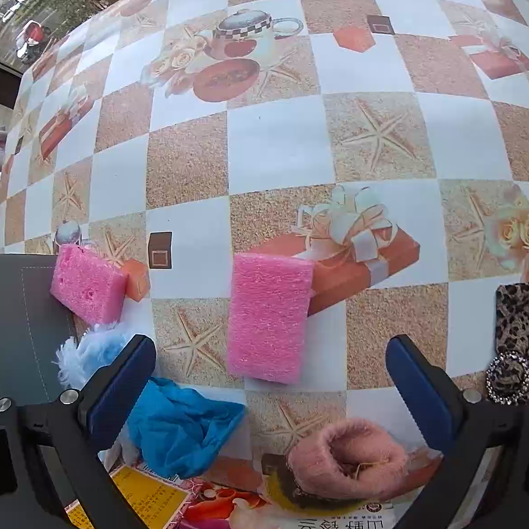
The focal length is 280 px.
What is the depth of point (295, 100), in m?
0.16
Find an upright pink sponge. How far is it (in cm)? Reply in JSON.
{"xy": [270, 316], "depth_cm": 14.3}
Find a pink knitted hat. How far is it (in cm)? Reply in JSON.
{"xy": [346, 457], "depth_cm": 12.3}
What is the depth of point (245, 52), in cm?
16.6
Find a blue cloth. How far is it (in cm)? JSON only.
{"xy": [181, 428], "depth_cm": 13.1}
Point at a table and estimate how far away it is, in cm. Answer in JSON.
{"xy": [277, 142], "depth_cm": 16.2}
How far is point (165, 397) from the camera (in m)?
0.14
